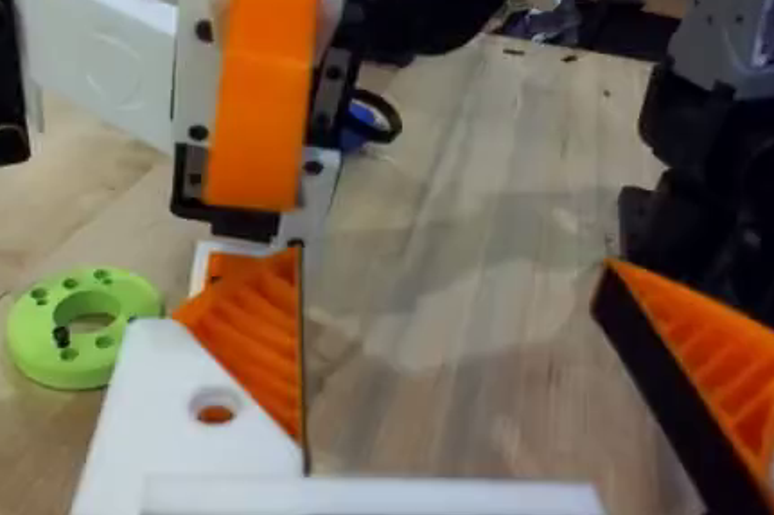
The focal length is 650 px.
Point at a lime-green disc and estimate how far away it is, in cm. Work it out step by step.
Pixel: (83, 307)
Endpoints: (30, 378), (121, 270)
Apparent size = √((121 − 30)² + (378 − 270)²) = 141 px
Real size ≈ 8.6 cm
Depth = focal length × real size / apparent size = 650 × 8.6 / 141 = 39.6 cm
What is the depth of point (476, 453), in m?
0.345
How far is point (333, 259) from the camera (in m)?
0.473
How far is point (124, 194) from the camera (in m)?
0.524
